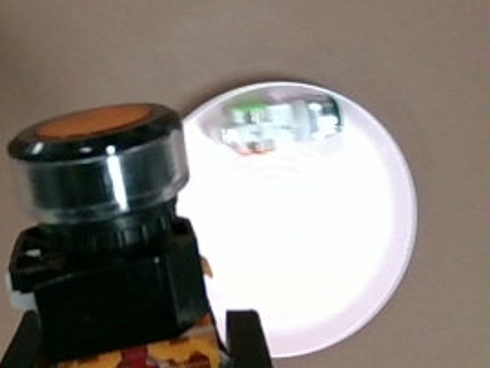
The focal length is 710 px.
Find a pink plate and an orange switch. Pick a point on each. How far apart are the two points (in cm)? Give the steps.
Pink plate: at (348, 234), depth ≈ 48.5 cm
Orange switch: at (102, 234), depth ≈ 13.7 cm
Offset across the image ≈ 14.6 cm
Depth offset = 48.5 - 13.7 = 34.8 cm
Total distance = √(offset across the image² + depth offset²) = √(14.6² + 34.8²) = 37.7 cm
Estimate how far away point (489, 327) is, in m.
0.505
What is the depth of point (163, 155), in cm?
13.9
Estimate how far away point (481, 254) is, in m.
0.500
